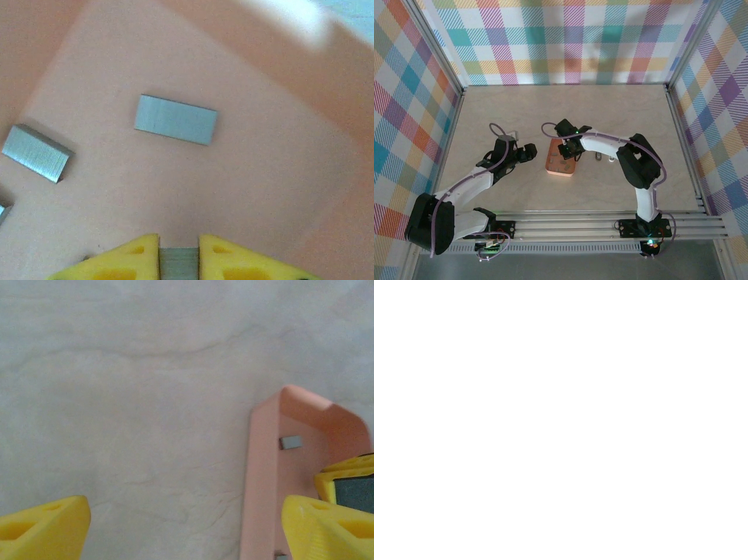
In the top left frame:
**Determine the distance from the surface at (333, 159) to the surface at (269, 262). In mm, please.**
50

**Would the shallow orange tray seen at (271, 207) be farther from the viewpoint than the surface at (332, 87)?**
yep

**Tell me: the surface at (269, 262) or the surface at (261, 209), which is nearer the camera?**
surface at (269, 262)

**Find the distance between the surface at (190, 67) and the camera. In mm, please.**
101

